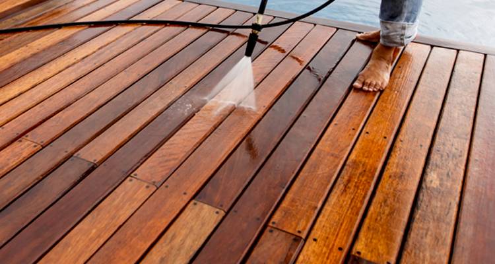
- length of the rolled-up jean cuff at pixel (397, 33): 0.6 feet.
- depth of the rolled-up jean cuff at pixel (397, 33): 11.0 feet.
